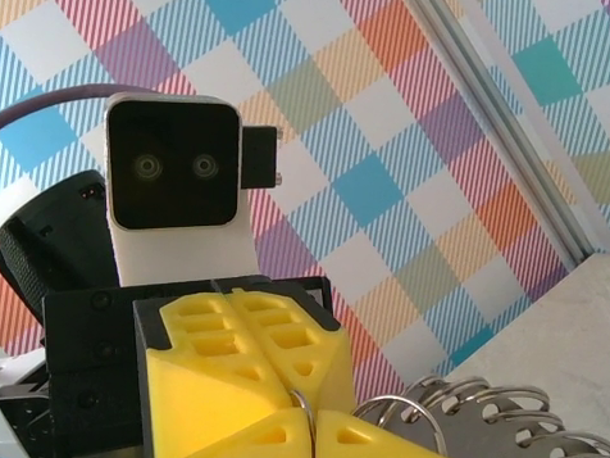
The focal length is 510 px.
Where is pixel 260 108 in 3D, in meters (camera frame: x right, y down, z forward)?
(-0.066, -0.180, 0.763)

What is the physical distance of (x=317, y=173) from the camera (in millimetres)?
779

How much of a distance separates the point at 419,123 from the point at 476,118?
100 millimetres

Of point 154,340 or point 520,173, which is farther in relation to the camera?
point 520,173

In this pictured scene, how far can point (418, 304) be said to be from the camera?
0.816 meters

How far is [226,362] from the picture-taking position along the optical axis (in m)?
0.109

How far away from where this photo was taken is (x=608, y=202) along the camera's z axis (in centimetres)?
74.6

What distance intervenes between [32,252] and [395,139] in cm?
66.0

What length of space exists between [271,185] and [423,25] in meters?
0.723

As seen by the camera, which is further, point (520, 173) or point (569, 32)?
point (520, 173)

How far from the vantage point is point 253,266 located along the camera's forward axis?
0.177 metres

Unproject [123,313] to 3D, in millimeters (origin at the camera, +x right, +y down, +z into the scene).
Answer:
(-57, 27, 157)

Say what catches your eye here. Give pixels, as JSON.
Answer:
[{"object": "keyring", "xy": [549, 435]}]

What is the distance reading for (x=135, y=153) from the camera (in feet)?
0.510

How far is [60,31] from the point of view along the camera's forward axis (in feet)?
2.323

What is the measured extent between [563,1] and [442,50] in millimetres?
221

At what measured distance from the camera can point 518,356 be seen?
0.693 m

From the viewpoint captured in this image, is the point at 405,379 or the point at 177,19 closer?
the point at 177,19
